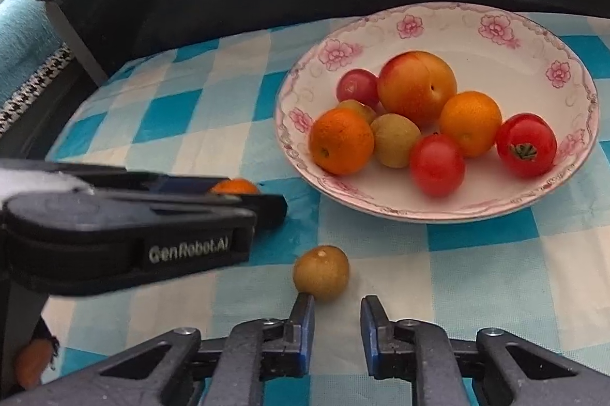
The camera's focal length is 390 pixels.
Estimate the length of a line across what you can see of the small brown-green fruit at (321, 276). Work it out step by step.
Physical size ≈ 2.4 cm
Endpoints: (321, 245), (321, 300)
Size in the image = 300 - 245 = 55 px
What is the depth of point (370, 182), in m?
0.193
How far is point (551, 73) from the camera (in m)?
0.195
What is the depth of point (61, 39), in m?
0.341
